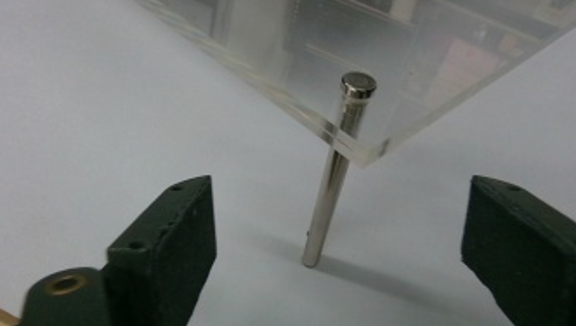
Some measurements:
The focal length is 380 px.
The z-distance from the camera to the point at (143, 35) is 21 cm.
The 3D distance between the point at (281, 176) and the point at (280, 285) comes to 4 cm.
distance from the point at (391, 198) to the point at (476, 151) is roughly 5 cm
